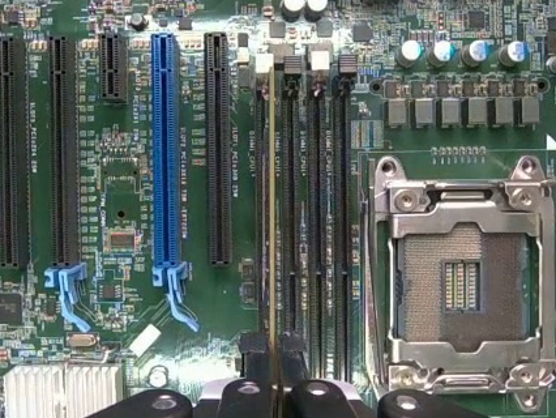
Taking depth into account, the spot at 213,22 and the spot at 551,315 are 179 mm apart.
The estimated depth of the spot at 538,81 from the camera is 209 mm.
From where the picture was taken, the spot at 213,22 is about 201 mm away.
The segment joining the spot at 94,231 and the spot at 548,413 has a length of 198 mm.
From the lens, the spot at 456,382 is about 211 mm away.
